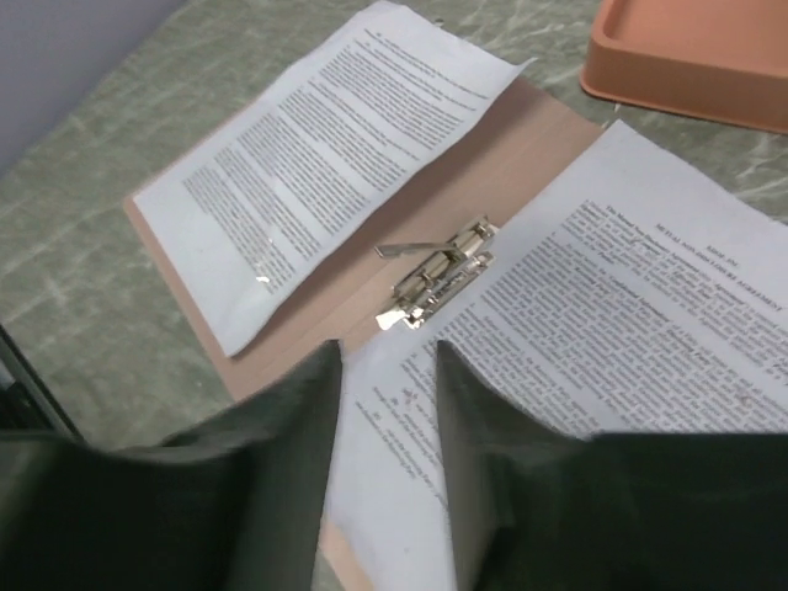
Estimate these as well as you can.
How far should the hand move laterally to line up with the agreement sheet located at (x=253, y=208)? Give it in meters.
left 0.117 meters
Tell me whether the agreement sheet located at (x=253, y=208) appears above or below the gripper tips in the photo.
above
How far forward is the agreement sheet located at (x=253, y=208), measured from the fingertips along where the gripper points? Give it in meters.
0.216 meters
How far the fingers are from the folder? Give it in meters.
0.206 meters
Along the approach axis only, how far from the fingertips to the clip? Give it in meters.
0.137 meters
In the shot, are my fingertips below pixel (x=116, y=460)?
no
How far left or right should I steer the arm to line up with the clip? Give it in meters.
right 0.041 meters
